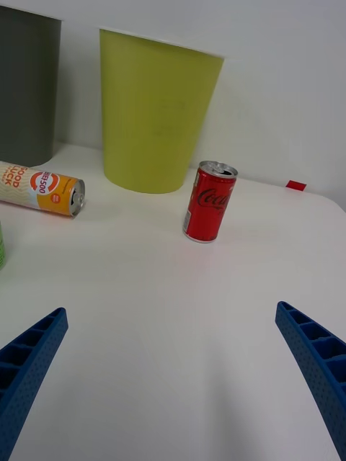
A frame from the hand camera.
Please estimate the real-world length of the red can, taking its longest visible dimension.

In the real world, the longest dimension of the red can is about 11.2 centimeters.

To grasp the red can, what opening width is needed?

To fit around the red can, the fingers should spread 4.8 centimeters.

please estimate depth for the red can

The red can is at a depth of 36.4 centimeters.

